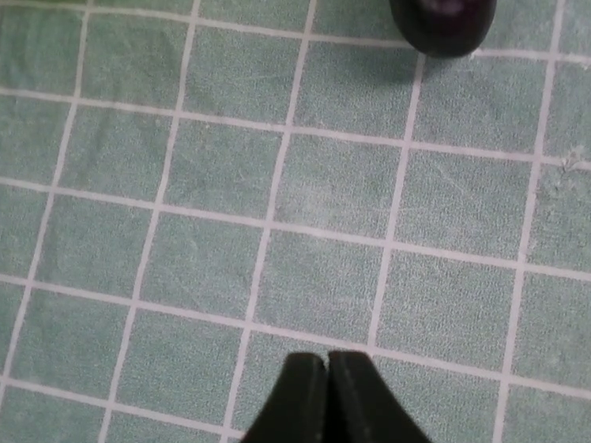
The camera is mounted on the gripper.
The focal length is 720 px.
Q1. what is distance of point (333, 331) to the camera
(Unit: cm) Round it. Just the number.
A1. 27

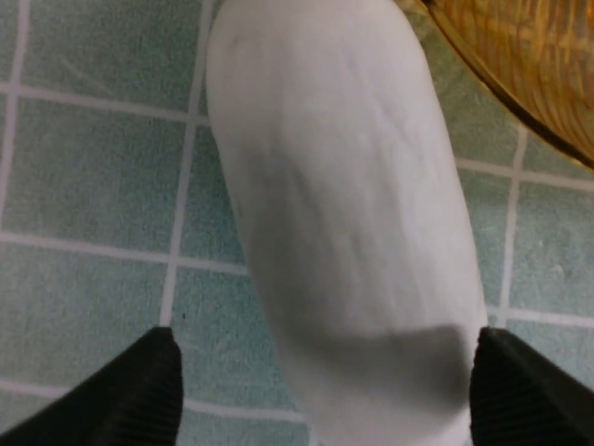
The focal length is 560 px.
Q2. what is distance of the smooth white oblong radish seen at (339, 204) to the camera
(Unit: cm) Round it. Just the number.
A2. 11

